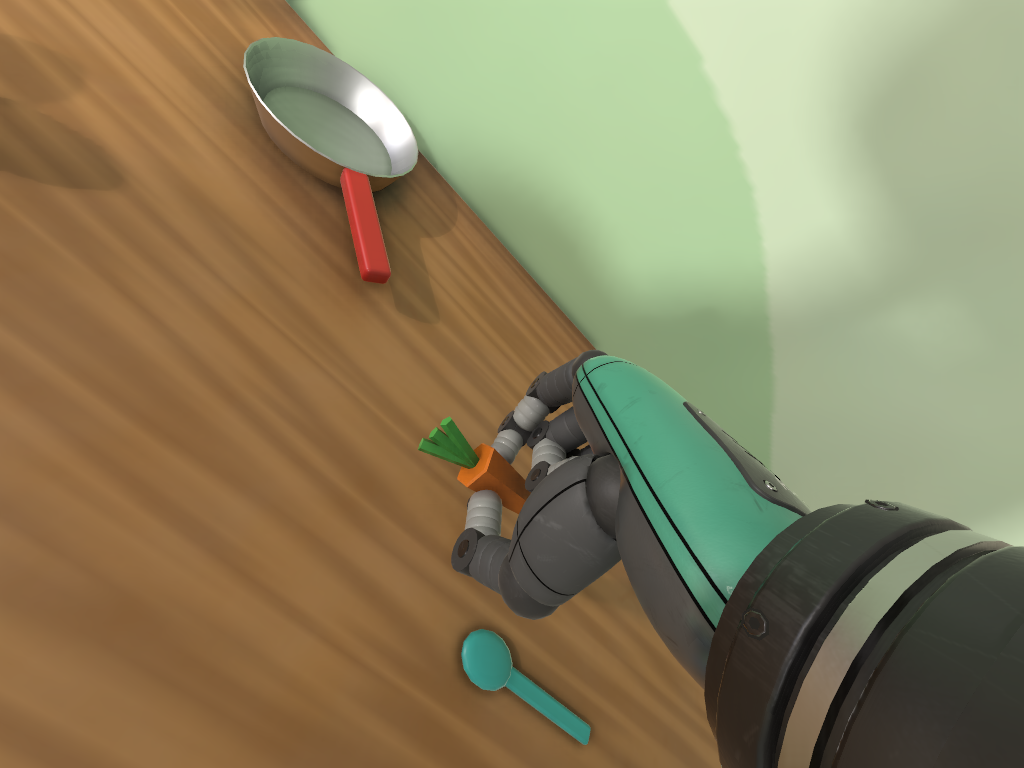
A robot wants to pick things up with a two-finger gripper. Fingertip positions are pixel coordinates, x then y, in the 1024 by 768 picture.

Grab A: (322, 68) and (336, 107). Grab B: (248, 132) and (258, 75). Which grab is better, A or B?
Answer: A

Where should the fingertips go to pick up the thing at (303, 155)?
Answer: [[249, 167], [301, 125]]

